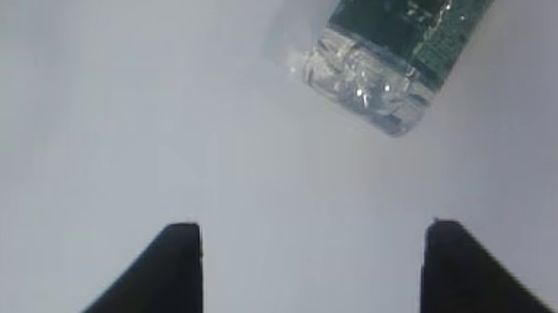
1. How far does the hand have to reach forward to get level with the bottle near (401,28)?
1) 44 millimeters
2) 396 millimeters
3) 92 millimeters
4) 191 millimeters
4
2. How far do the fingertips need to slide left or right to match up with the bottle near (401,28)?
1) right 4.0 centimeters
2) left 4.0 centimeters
1
